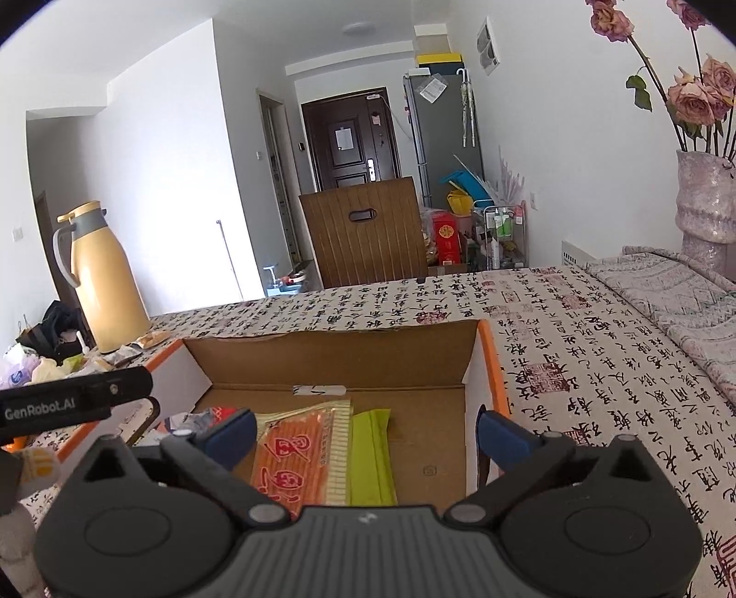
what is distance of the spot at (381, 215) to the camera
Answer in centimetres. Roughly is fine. Maybe 109cm.
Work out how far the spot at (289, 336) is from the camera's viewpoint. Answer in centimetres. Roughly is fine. About 32cm from the camera.
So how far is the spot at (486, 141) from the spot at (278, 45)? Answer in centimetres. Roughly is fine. I get 262cm.
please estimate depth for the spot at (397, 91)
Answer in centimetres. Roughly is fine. Roughly 365cm.
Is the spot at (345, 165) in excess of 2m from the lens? yes
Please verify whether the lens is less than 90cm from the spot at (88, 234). yes
